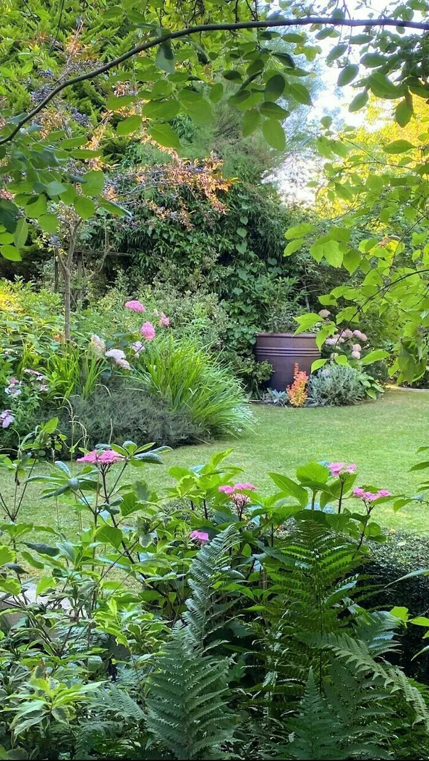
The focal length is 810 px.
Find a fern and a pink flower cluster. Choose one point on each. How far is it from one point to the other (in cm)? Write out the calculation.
Fern: at (209, 587), depth ≈ 280.6 cm
Pink flower cluster: at (101, 458), depth ≈ 309.5 cm
Difference across the image ≈ 58.9 cm
Depth difference = 309.5 − 280.6 = 28.9 cm
Total distance = √(difference across the image² + depth difference²) = √(58.9² + 28.9²) = 65.6 cm
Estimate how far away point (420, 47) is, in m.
2.875
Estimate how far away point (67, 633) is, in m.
2.921
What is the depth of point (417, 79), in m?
2.842
